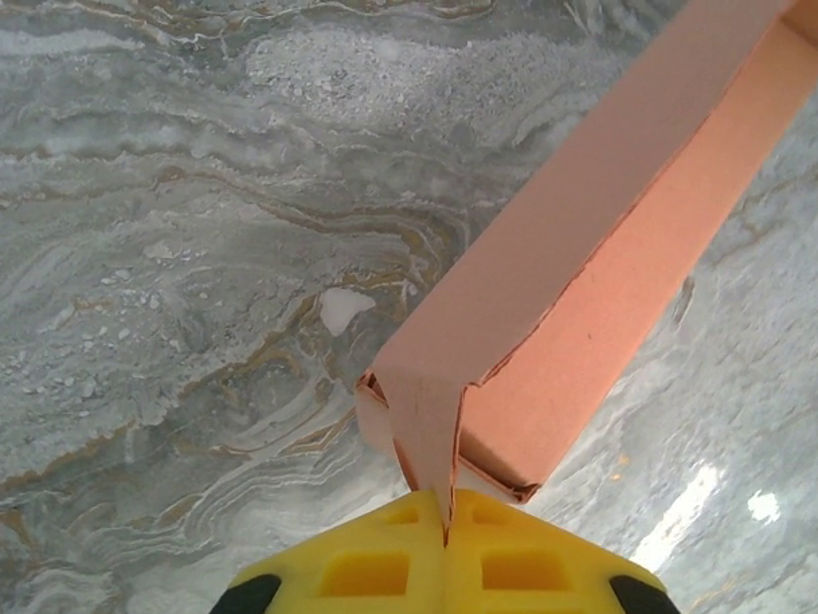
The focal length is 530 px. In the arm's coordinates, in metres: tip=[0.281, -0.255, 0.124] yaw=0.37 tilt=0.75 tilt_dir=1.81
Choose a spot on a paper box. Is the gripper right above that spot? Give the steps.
Paper box: pixel (735, 61)
Spot straight below the gripper: (407, 502)
Offset right in the picture ≈ 0.065 m
Offset up in the picture ≈ 0.097 m
Picture right, in the arm's axes = (cos(yaw), sin(yaw)) = (cos(0.37), sin(0.37)) = (0.932, 0.362)
Picture up, in the arm's axes = (-sin(yaw), cos(yaw)) = (-0.362, 0.932)
Move = offset right × picture right + offset up × picture up = 0.065 × (0.932, 0.362) + 0.097 × (-0.362, 0.932) = (0.025, 0.114) m
New position = tip + move = (0.281, -0.255) + (0.025, 0.114) = (0.306, -0.141) m
Distance to move = √(0.025² + 0.114²) = 0.117 m
Lined up (within 0.02 m)? 0.117 ≥ 0.02, so no
